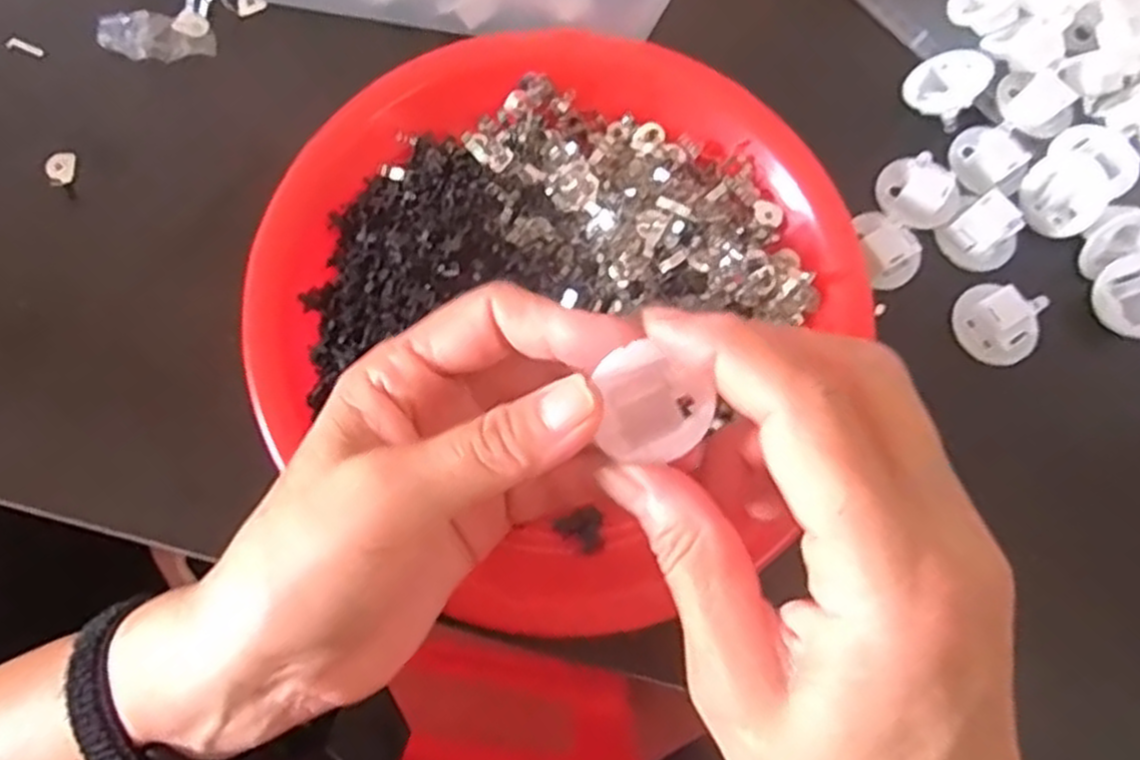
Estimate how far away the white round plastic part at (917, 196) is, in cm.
33.1
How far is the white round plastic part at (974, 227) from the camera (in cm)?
32.6
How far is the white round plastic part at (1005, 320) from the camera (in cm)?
31.6
